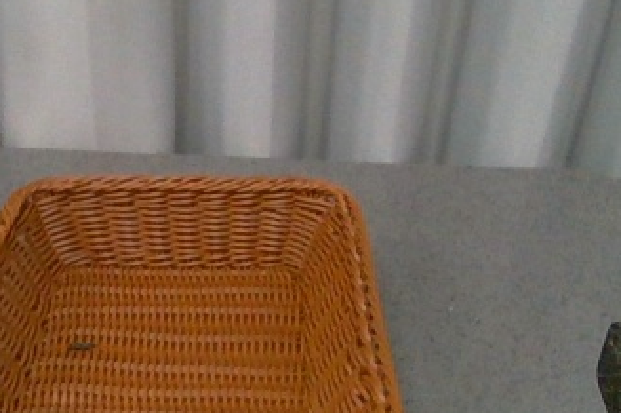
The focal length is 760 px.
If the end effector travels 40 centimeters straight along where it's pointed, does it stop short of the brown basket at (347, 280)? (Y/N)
N

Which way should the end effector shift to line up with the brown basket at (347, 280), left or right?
right

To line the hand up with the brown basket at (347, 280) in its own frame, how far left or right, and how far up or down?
right 7.4 centimeters, down 21.7 centimeters

